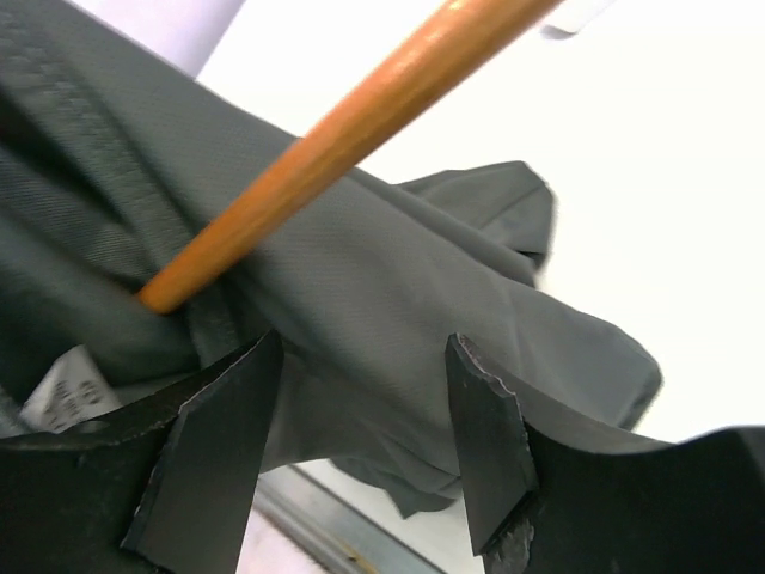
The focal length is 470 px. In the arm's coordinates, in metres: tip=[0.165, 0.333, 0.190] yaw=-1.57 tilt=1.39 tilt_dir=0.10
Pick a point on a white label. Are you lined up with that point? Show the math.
White label: pixel (73, 395)
Going straight down, the gripper lands at: (363, 346)
Error right in the picture ≈ -0.045 m
Error up in the picture ≈ -0.025 m
Picture right, in the arm's axes = (cos(yaw), sin(yaw)) = (cos(-1.57), sin(-1.57)) = (0.001, -1.000)
Picture up, in the arm's axes = (-sin(yaw), cos(yaw)) = (1.000, 0.001)
Move = error right * picture right + error up * picture up = -0.045 * (0.001, -1.000) + (-0.025) * (1.000, 0.001) = (-0.025, 0.045) m
Target = tip + move = (0.165, 0.333) + (-0.025, 0.045) = (0.140, 0.378) m
Length of the move = sqrt((-0.025)^2 + 0.045^2) = 0.051 m
Lined up (within 0.02 m)? 0.051 >= 0.02, so no
